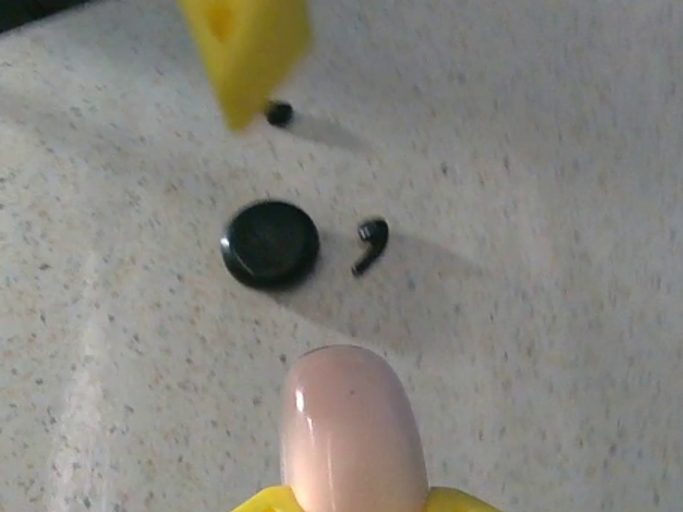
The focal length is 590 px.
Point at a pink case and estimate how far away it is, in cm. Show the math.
Position in the image: (352, 466)
Endpoints: (298, 503), (426, 480)
Size in the image = sqrt((426 - 298)^2 + (503 - 480)^2) = 130 px
Real size: about 1.9 cm
Depth = focal length * real size / size in the image = 590 * 1.9 / 130 = 8.6 cm
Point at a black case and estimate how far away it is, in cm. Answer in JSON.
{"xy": [270, 243], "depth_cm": 29.1}
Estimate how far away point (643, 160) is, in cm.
32.6
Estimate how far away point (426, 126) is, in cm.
33.5
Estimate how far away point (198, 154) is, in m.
0.330
